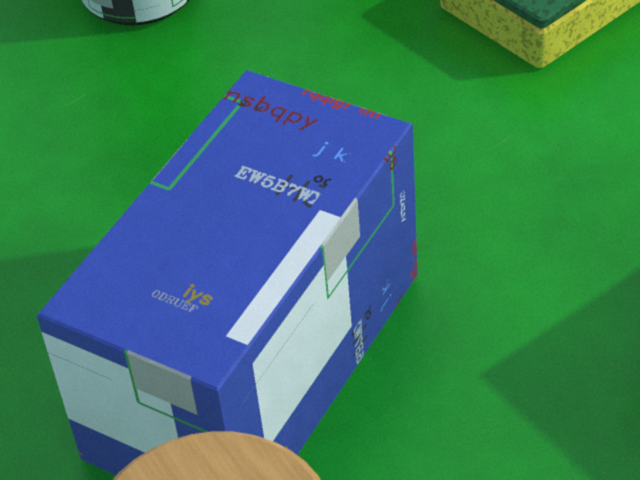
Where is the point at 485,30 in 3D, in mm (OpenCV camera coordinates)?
(71, -90, 672)

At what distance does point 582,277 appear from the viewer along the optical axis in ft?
1.90

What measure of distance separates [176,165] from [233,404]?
0.09m

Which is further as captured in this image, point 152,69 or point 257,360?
point 152,69

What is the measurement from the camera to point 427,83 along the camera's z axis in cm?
65.9

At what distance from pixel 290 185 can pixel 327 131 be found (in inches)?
1.09

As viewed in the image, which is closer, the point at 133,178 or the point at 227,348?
the point at 227,348

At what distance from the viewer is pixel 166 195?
1.682 feet

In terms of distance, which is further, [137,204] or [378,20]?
[378,20]

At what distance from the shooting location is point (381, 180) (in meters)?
0.52

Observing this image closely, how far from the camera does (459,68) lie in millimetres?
664

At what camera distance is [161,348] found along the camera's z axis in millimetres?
469

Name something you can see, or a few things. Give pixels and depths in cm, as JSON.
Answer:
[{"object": "box", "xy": [239, 277], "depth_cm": 48.6}]

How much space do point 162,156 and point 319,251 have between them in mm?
164

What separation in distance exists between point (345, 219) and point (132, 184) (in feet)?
0.50

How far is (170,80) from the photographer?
67.1 cm

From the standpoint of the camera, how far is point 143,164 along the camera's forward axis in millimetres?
637

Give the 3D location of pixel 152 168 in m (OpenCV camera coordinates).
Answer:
(-0.068, -0.029, 0.635)
